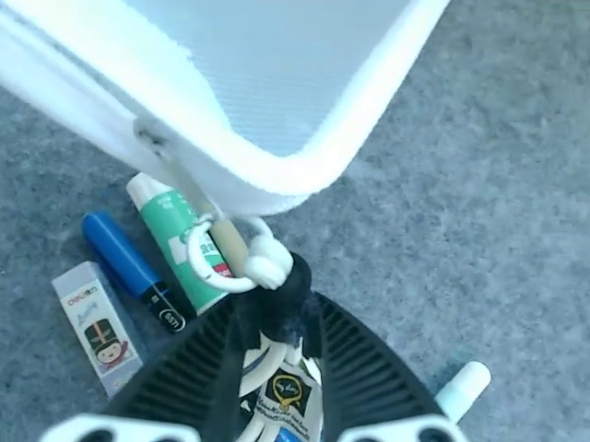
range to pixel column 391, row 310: 18.1 cm
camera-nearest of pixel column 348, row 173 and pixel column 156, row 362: Pixel column 156, row 362
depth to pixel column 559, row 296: 18.8 cm
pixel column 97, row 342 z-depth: 15.8 cm
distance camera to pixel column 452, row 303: 18.4 cm
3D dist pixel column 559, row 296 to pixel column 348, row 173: 11.0 cm
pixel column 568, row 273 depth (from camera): 19.1 cm
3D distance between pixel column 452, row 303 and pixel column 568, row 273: 5.7 cm
